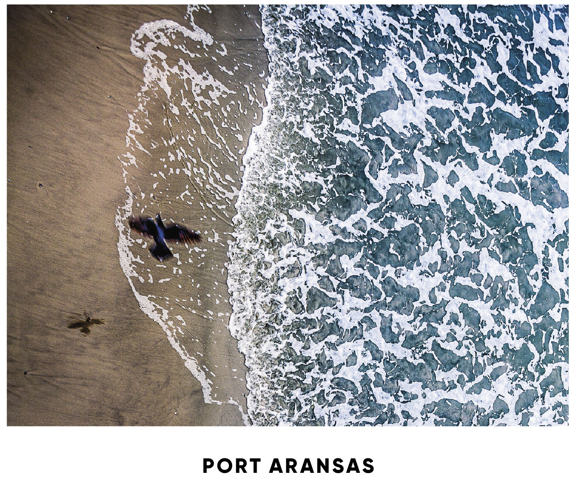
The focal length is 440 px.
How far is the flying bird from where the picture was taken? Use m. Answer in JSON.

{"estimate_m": 3.61}

